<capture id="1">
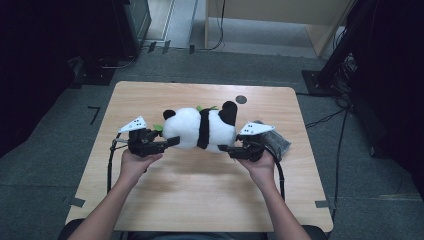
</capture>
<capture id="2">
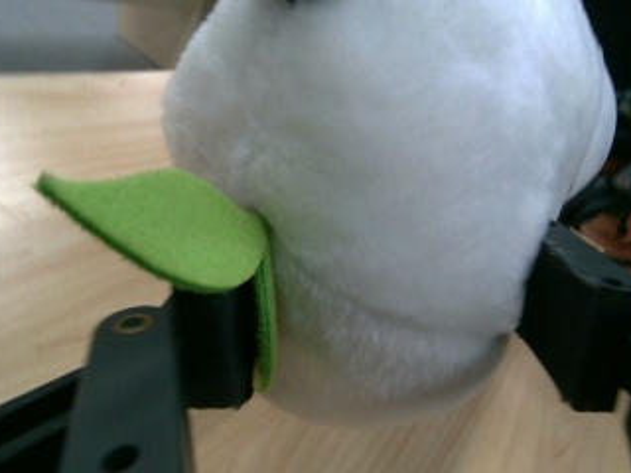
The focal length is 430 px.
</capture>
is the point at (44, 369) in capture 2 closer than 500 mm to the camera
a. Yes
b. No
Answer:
a. Yes
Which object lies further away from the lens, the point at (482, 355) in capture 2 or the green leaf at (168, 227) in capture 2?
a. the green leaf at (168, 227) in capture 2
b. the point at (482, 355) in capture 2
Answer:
b. the point at (482, 355) in capture 2
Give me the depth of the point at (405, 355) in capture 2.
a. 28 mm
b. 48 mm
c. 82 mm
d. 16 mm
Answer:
c. 82 mm
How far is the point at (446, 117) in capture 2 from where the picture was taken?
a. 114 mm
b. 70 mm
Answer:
b. 70 mm
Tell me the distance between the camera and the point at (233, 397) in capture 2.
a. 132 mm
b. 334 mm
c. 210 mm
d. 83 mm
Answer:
d. 83 mm
